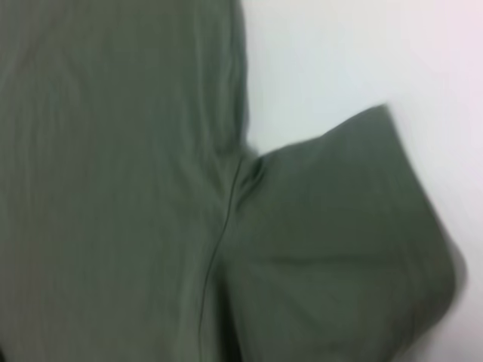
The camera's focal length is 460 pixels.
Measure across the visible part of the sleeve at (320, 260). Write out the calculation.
Physical size ≈ 12.2 cm
Endpoints: (229, 301), (431, 211)
Size in pixels = √((431 - 229)² + (301 - 211)²) = 221 px
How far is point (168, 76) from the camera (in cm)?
33.3
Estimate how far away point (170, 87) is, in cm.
33.0
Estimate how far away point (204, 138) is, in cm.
30.1
